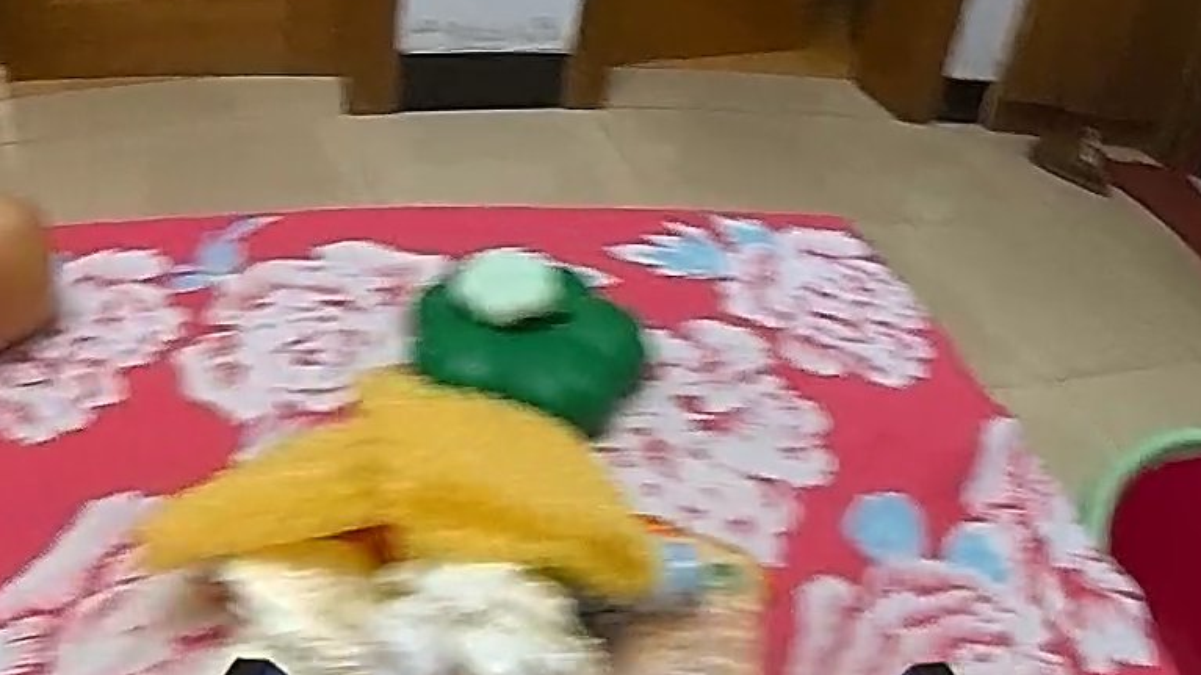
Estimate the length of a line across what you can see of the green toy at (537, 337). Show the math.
Physical size ~ 9.1 cm
Edge pixels: (421, 296), (642, 375)
Size in pixels = sqrt((642 - 421)**2 + (375 - 296)**2) = 235 px
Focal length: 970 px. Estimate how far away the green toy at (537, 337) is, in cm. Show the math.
Distance from the camera = focal length * physical size / size in pixels = 970 * 9.1 / 235 = 37.6 cm
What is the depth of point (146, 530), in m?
0.247
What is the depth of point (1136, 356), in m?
1.578
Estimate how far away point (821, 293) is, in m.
0.468
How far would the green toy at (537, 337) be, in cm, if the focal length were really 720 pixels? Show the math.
Distance from the camera = focal length * physical size / size in pixels = 720 * 9.1 / 235 = 27.9 cm
